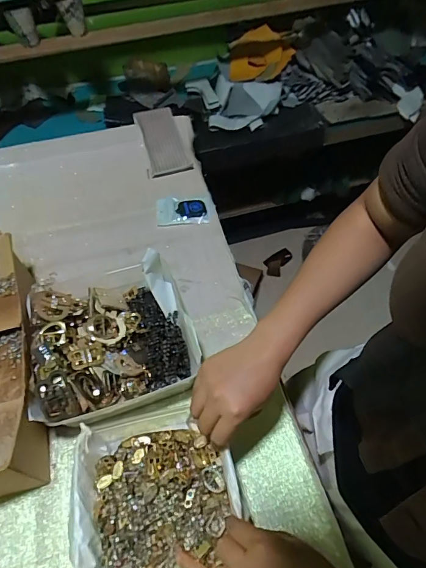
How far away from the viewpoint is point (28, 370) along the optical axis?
1.504ft

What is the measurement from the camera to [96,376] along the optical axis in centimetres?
48.0

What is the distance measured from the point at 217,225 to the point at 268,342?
32.6cm

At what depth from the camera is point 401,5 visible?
1032mm

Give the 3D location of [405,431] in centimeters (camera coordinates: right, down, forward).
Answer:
(13.4, 10.3, 27.7)

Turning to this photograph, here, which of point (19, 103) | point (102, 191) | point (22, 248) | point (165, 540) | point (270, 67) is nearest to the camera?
point (165, 540)

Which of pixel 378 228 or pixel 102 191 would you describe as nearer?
pixel 378 228

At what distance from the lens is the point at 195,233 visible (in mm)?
678

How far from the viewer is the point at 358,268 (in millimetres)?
410

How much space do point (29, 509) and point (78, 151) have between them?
614mm

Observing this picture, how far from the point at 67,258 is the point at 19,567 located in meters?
0.412

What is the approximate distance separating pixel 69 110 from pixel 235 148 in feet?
1.487

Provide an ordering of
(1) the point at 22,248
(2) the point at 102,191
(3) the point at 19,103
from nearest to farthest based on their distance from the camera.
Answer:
1. (1) the point at 22,248
2. (2) the point at 102,191
3. (3) the point at 19,103

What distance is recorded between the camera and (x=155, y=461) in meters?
0.433

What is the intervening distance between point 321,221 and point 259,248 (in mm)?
295

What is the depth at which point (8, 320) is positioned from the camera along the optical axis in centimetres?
56.0

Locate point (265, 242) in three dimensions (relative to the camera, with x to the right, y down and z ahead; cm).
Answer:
(20.1, -15.9, 150.8)

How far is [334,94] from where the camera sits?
102.7 centimetres

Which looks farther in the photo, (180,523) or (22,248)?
(22,248)

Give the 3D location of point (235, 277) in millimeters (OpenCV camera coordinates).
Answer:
(36, -10, 622)

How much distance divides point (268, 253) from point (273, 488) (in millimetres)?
1099

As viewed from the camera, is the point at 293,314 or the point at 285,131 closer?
the point at 293,314

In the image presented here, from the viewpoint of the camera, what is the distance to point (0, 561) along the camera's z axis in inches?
16.98
